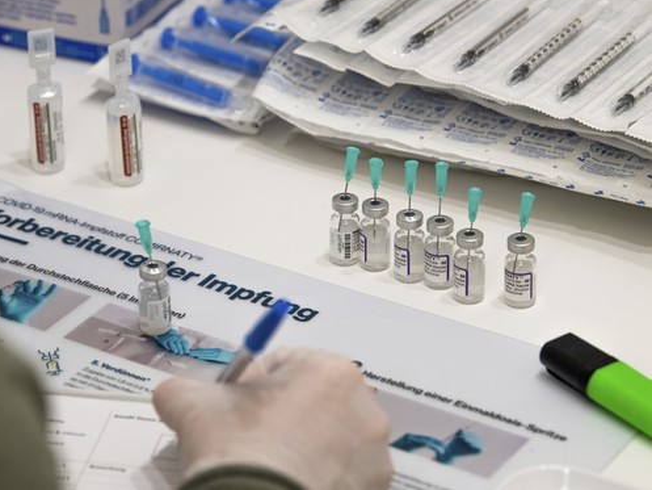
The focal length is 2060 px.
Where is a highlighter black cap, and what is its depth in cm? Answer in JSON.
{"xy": [573, 360], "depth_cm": 95.8}
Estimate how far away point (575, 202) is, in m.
1.117
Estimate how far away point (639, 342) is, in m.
1.002
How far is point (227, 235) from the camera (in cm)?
108.9
